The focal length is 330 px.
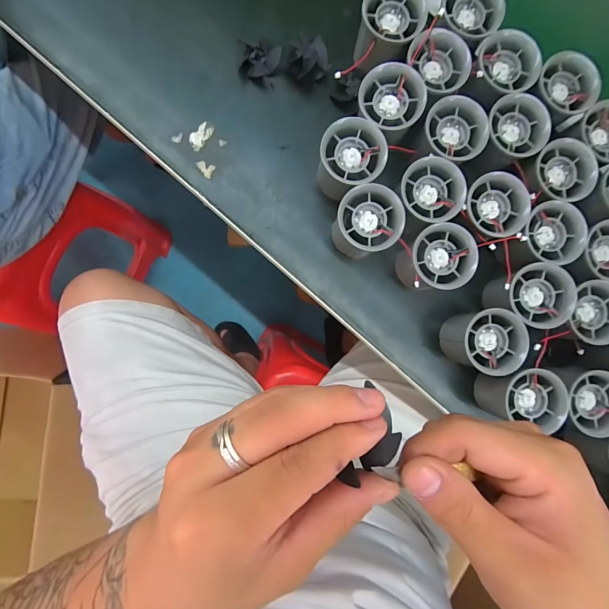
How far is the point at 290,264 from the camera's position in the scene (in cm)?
32.2

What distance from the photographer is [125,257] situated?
1.043 meters

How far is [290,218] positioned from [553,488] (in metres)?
0.271

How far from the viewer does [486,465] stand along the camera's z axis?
0.467 ft

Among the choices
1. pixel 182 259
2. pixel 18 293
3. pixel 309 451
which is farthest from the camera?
pixel 182 259

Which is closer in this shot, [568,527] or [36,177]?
[568,527]

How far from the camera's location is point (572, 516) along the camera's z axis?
0.429 ft

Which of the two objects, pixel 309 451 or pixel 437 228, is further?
pixel 437 228

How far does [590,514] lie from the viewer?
130 millimetres

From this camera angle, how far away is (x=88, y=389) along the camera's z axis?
1.406 feet

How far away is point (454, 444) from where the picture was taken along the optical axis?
14.7cm

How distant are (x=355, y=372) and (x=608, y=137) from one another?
381mm

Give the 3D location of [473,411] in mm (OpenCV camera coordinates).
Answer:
(166, 106, 323)

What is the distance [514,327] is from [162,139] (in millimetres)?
366

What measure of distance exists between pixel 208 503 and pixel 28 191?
58.9 centimetres

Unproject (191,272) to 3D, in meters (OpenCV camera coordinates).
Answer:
(-0.362, -0.104, 1.049)

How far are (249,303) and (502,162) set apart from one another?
0.924m

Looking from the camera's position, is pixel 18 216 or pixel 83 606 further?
pixel 18 216

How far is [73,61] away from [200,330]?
364 mm

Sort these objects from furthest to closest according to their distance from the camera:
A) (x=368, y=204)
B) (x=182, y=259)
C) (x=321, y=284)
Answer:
(x=182, y=259), (x=321, y=284), (x=368, y=204)

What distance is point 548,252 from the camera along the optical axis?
29.8cm

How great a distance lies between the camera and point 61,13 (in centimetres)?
30.8

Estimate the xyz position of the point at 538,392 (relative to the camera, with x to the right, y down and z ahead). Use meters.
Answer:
(0.208, 0.078, 0.291)
